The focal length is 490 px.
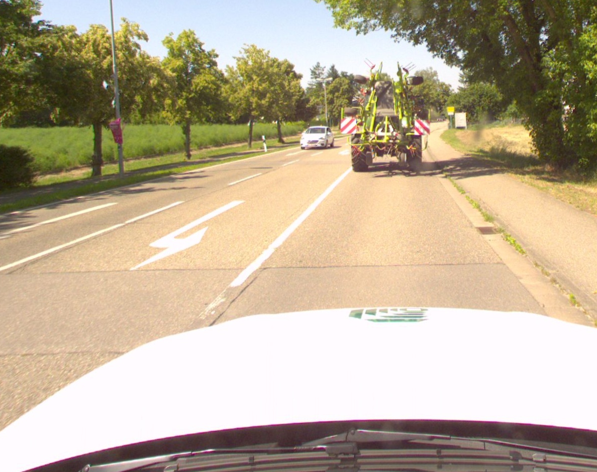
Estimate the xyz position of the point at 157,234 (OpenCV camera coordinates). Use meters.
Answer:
(-1.99, -0.07, 7.75)

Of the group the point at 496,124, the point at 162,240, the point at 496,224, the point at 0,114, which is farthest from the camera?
the point at 496,124

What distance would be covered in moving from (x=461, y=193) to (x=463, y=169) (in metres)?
4.78

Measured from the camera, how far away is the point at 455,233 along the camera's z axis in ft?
22.0

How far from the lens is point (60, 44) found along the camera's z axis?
2093 cm

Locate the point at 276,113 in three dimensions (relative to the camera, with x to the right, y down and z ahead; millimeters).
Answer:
(-1771, -9906, 40090)

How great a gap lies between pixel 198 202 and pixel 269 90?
3291cm

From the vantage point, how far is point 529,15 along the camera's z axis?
1390 cm

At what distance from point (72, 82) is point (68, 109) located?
1522 millimetres

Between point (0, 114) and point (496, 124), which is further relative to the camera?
point (496, 124)

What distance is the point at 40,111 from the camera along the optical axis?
66.7 ft

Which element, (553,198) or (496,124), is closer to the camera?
(553,198)

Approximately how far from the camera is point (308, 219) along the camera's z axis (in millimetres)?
8170

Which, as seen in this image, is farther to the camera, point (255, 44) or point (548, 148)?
point (255, 44)

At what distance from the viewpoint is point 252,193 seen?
38.4 ft

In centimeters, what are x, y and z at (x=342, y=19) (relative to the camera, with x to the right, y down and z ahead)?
(133, -654, 1421)

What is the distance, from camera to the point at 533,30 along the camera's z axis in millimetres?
13767

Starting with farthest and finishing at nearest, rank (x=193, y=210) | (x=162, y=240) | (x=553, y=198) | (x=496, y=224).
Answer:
(x=193, y=210) → (x=553, y=198) → (x=162, y=240) → (x=496, y=224)

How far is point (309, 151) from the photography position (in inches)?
1136

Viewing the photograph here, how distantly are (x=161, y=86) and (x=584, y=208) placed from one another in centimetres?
2418

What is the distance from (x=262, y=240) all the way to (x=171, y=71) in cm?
2682

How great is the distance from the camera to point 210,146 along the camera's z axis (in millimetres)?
49109

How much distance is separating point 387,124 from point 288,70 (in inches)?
1508
